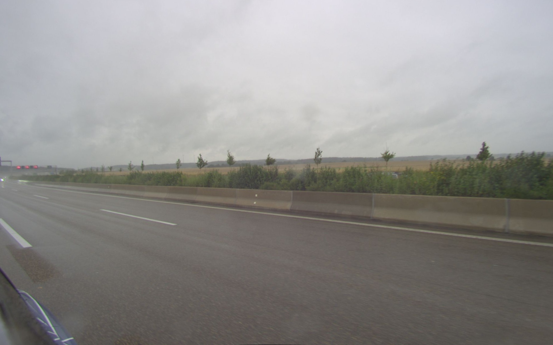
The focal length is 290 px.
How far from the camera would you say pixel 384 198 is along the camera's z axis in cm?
942

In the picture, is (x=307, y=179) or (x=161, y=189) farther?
(x=161, y=189)

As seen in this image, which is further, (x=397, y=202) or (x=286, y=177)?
(x=286, y=177)

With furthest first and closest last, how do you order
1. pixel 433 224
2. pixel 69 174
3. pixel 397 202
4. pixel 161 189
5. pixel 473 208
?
pixel 69 174, pixel 161 189, pixel 397 202, pixel 433 224, pixel 473 208

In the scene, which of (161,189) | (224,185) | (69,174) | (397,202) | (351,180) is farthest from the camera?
(69,174)

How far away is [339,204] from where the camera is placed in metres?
10.5

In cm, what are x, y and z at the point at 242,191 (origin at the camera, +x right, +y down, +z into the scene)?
(-145, 94, 1413)

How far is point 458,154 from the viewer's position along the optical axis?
8487 mm

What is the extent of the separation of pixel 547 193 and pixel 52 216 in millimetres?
15904

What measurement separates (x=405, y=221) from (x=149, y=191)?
17741mm

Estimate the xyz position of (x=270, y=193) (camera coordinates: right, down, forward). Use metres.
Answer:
(-0.10, 0.94, 12.84)

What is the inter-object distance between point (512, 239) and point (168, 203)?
49.9ft

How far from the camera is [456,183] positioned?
839cm

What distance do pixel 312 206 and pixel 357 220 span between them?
187 cm

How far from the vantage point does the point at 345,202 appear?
33.8 ft

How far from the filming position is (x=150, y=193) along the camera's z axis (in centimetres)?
2070

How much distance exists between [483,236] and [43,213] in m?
15.6

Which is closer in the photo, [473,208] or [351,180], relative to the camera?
[473,208]

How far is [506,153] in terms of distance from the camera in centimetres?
801

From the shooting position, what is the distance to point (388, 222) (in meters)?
9.16

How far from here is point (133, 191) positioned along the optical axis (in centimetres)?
2278

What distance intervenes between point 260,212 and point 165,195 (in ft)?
30.1

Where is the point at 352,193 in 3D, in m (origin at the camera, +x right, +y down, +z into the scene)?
(2.85, 0.76, 10.20)
